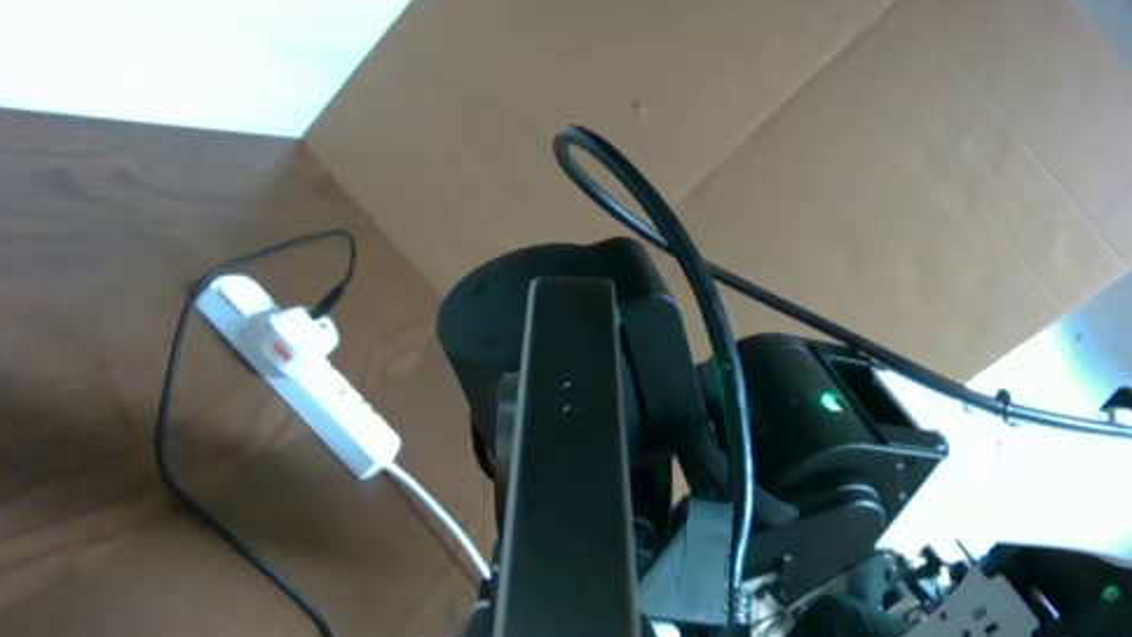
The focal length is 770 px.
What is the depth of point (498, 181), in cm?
98.4
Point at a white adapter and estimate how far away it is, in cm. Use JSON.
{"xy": [284, 343], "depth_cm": 61.1}
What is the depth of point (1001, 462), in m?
0.292
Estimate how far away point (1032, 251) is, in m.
0.881
